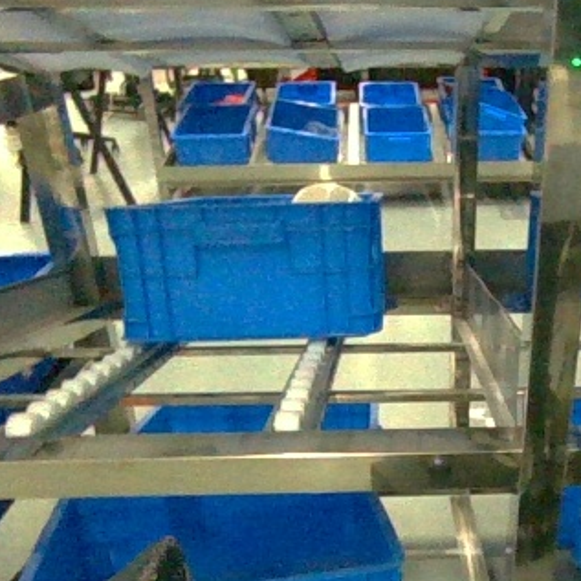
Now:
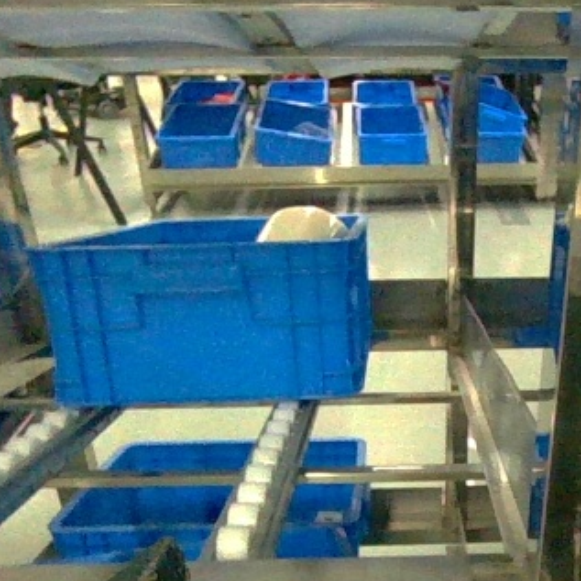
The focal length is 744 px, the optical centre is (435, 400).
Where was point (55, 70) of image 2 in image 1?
[119, 62]
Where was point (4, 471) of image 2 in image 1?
[92, 384]
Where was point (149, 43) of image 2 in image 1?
[204, 38]
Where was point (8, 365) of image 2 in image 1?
[66, 322]
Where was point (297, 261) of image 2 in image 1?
[328, 218]
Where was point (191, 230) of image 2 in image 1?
[230, 201]
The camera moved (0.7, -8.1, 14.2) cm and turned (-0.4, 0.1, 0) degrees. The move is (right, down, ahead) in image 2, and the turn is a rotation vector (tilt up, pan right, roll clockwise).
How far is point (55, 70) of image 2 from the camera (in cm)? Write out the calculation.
Match in image 1: (119, 62)
Lens distortion: small
With the camera's turn undone = (119, 62) rotated by (0.4, -0.1, 0) degrees = (116, 55)
Shift in x = 116 - 55 = 61 px
Pixels from centre = 116 - 435 = -319 px
Depth = (focal length * move right - pixels from centre * move ahead) / shift = (744 * 0.7 - (-319) * 14.2) / 61 = (520.8 - (-4529.8)) / 61 = 5050.6 / 61 = 82.8 cm
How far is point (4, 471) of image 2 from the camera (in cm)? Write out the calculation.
Match in image 1: (92, 384)
Lens distortion: small
With the camera's turn undone = (92, 384) rotated by (0.4, -0.1, 0) degrees = (90, 379)
Shift in y = 379 - 471 = -92 px
Pixels from centre = 379 - 400 = -21 px
Depth = (focal length * move down - pixels from centre * move ahead) / shift = (744 * (-8.1) - (-21) * 14.2) / (-92) = (-6026.4 - (-298.2)) / (-92) = -5728.2 / (-92) = 62.3 cm
